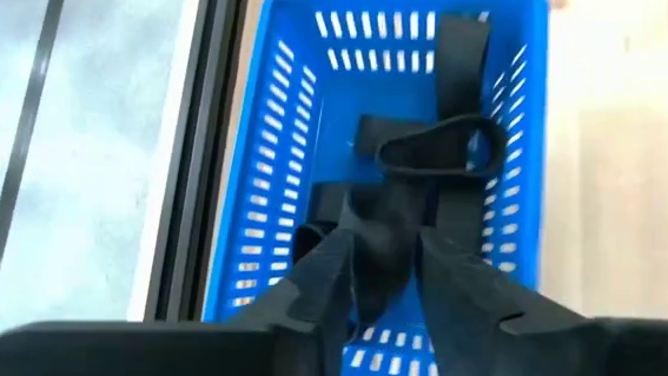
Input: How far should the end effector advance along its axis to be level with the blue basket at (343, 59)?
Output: ~3.8 in
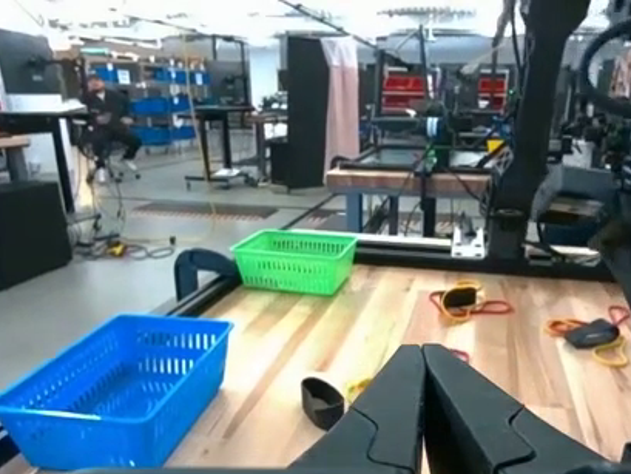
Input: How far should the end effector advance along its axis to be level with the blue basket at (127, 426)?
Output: ~6.3 in
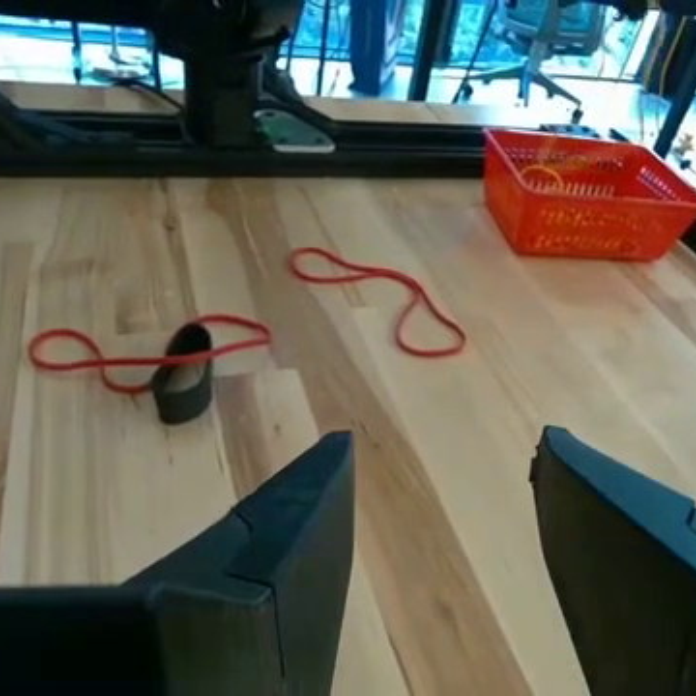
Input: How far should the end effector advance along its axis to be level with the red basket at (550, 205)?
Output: ~13.9 in
